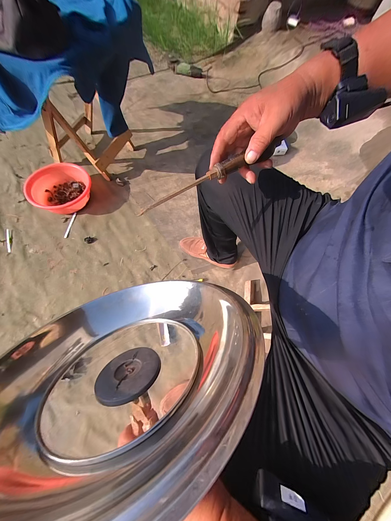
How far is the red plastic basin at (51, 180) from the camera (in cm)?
88.1
